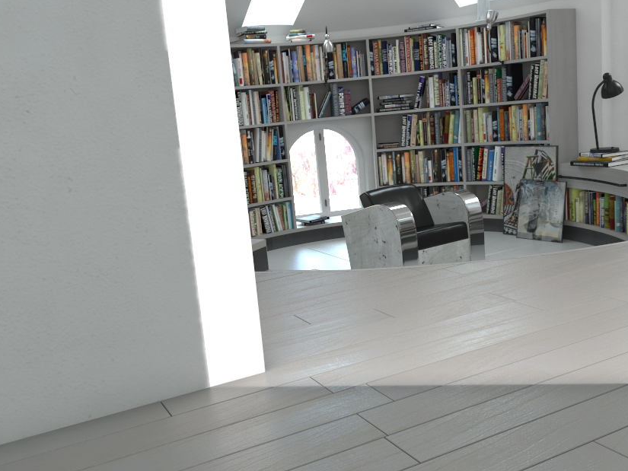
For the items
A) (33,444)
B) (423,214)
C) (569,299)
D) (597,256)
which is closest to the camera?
(33,444)

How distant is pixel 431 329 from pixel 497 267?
2.53 feet

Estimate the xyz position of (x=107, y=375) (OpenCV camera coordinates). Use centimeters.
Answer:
(-51, 34, 165)

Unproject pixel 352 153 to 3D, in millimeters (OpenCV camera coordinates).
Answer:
(1987, -4211, 34563)

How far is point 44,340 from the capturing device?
158 cm

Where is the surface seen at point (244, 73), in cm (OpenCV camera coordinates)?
(-68, -158, 656)

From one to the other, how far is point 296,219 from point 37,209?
5770 mm

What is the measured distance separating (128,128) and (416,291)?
51.2 inches

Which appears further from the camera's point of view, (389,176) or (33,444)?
(389,176)

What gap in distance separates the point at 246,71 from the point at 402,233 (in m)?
2.71

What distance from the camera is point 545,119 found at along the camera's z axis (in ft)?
20.5

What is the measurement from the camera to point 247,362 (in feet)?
5.99

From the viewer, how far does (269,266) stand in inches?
244

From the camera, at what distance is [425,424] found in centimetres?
148

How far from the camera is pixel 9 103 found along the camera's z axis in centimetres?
148

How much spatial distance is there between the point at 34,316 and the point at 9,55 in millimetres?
589

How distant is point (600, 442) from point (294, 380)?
2.49 feet

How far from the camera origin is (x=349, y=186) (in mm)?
34704

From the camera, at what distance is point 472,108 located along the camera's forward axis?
23.0 feet

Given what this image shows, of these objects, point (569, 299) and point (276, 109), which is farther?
point (276, 109)

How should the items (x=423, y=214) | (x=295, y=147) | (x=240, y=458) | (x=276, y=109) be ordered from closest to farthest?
(x=240, y=458), (x=423, y=214), (x=276, y=109), (x=295, y=147)

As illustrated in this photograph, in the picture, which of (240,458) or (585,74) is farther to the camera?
(585,74)

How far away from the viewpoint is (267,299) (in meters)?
2.57
